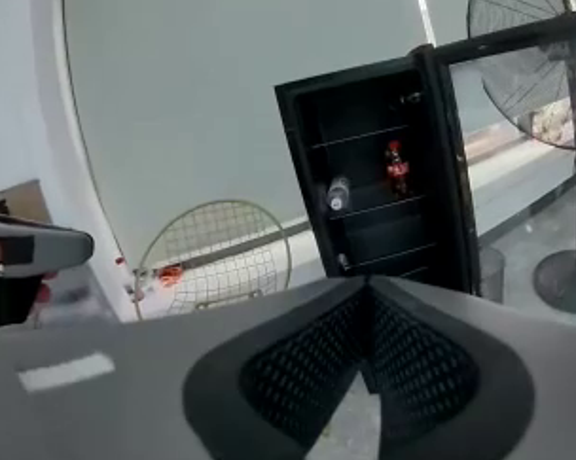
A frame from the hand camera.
foreground pick, the spot at column 114, row 211 vs the spot at column 324, row 21: The spot at column 324, row 21
depth order the spot at column 573, row 106 vs the spot at column 542, row 131 - farther: The spot at column 542, row 131
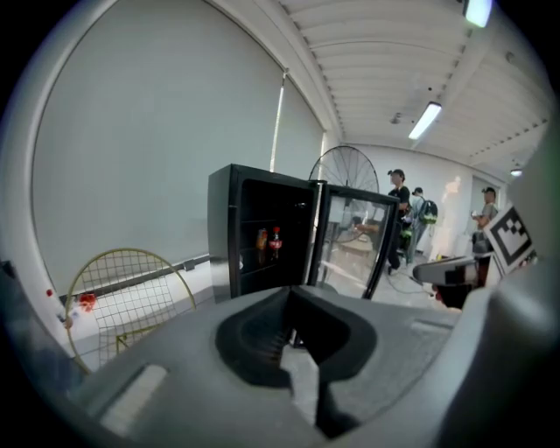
foreground pick, the spot at column 379, row 292 vs the spot at column 330, row 209: The spot at column 330, row 209
depth order the spot at column 338, row 104 vs the spot at column 350, row 136 - farther: The spot at column 350, row 136
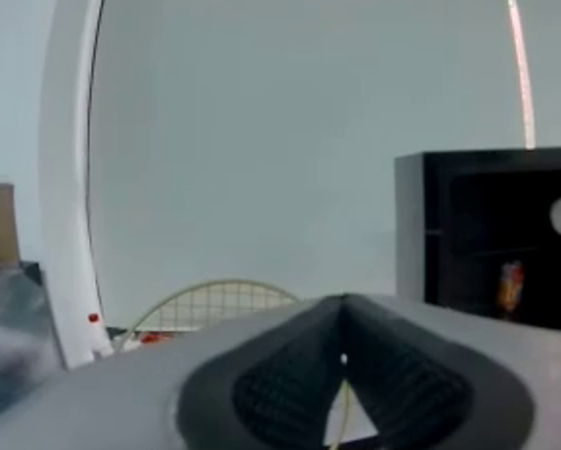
foreground pick, the spot at column 112, row 189 vs the spot at column 182, row 28: The spot at column 182, row 28
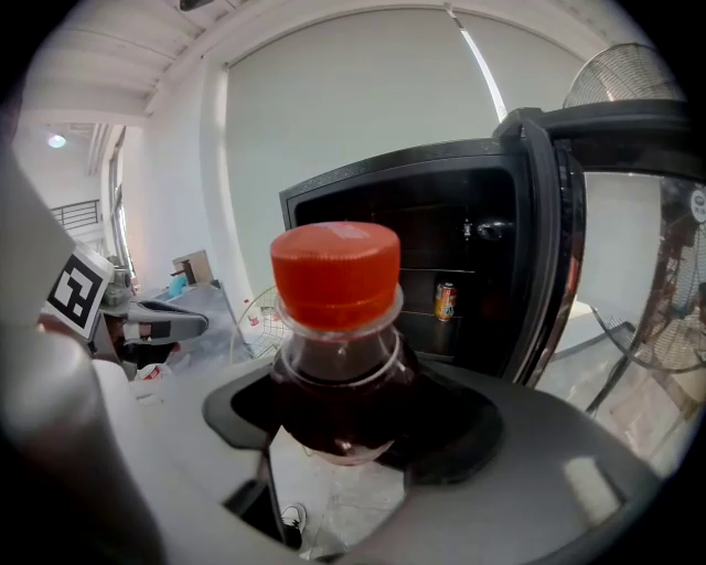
foreground pick, the spot at column 198, row 288 vs the spot at column 287, row 383: The spot at column 287, row 383
